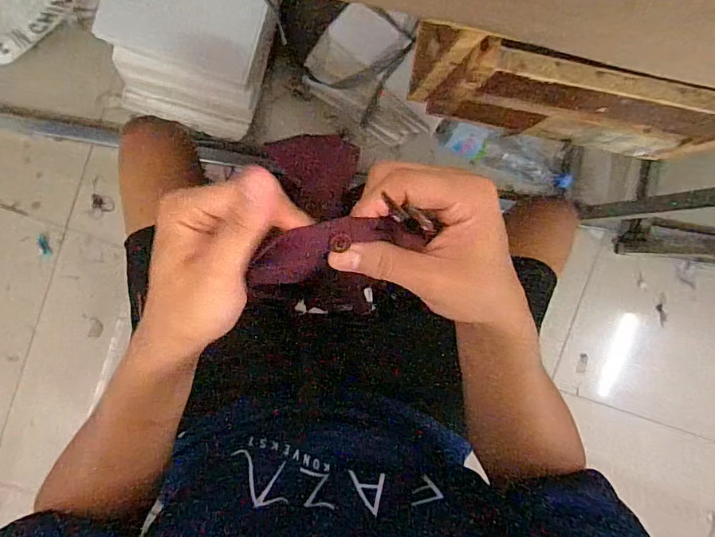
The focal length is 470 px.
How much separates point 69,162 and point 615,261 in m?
1.34

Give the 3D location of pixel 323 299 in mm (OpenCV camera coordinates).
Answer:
(-40, 36, 529)

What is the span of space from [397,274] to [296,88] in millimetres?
895

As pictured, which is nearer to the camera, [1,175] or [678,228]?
[1,175]

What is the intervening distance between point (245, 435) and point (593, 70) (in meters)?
0.41

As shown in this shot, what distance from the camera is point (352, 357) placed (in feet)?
1.68

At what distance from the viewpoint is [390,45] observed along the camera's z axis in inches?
32.85

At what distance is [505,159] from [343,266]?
0.94 m

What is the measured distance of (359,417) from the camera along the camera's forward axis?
47.4 centimetres

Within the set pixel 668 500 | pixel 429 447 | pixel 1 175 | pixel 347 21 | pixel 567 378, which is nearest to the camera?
pixel 429 447

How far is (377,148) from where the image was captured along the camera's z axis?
3.644ft

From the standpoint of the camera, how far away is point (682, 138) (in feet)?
1.55

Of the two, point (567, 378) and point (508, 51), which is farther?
point (567, 378)

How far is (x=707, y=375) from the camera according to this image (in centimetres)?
136.2

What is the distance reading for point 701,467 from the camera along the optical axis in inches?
49.76

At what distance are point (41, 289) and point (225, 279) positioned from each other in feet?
3.25

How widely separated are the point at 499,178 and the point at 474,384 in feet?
2.80

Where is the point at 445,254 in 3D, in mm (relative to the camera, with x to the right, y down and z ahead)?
(48, -8, 260)

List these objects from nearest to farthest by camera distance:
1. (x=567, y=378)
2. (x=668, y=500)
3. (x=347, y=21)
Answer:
(x=347, y=21) < (x=567, y=378) < (x=668, y=500)

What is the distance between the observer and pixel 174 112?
0.98m

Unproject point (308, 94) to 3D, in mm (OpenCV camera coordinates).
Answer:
(-111, -387, 1054)

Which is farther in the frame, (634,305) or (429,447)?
(634,305)

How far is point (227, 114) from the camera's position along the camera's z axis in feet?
3.19
